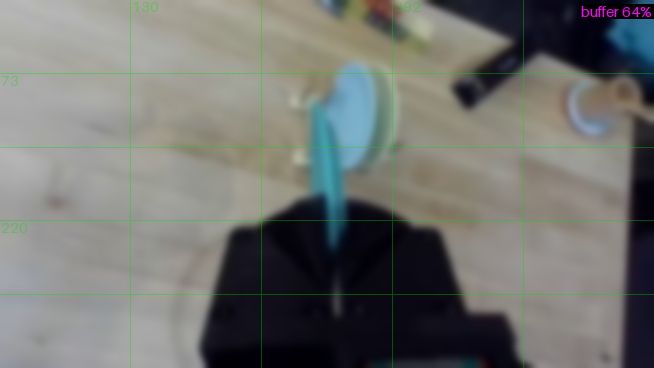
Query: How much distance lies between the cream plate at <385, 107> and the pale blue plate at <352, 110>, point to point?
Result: 38 mm
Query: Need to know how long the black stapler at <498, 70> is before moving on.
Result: 146 mm
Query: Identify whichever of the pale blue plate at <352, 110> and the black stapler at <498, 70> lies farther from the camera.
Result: the black stapler
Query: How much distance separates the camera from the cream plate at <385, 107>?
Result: 381 mm
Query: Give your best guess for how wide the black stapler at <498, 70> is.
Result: 34 mm
